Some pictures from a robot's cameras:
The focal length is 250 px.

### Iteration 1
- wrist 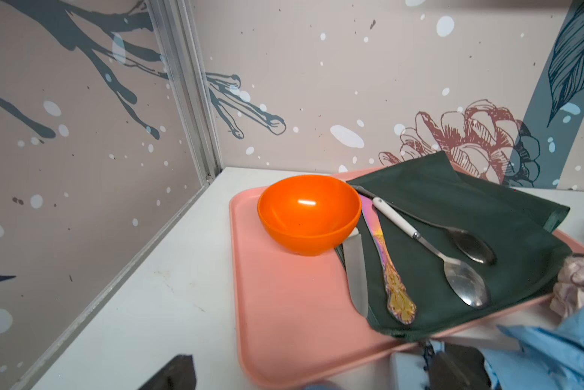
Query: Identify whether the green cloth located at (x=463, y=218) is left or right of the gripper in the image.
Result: right

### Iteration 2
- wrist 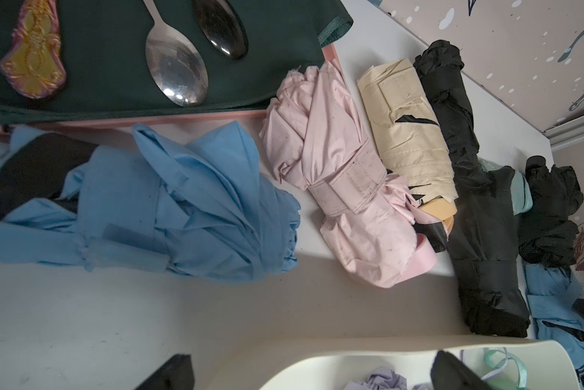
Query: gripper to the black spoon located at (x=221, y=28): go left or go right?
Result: left

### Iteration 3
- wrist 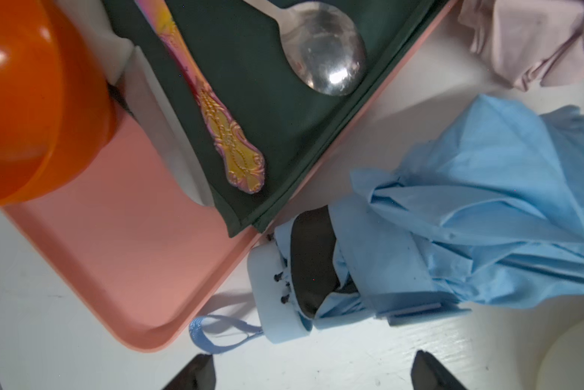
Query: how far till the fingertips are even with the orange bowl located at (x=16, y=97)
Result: 10.1 cm
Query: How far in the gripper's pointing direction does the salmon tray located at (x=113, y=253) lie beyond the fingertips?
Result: 9.3 cm
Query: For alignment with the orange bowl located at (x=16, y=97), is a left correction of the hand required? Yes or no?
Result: yes
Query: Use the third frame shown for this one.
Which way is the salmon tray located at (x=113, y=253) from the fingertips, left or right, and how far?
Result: 14.8 cm left
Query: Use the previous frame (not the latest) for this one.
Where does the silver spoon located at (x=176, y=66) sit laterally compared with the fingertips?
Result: 9.8 cm left
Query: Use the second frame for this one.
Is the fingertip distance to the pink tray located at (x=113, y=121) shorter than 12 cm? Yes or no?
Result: no
